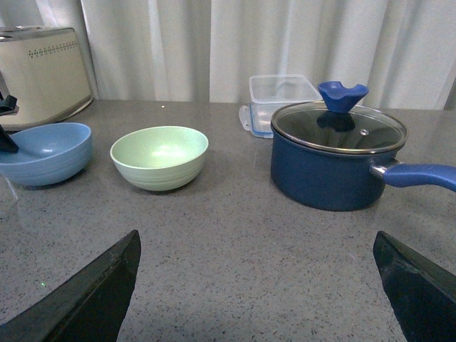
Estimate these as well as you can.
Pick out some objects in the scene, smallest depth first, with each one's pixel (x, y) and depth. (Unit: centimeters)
1. blue pot with lid: [335, 153], 30.6 cm
2. light green bowl: [160, 158], 44.3 cm
3. light blue bowl: [47, 154], 45.1 cm
4. cream toaster: [43, 68], 55.4 cm
5. clear plastic container: [265, 89], 71.6 cm

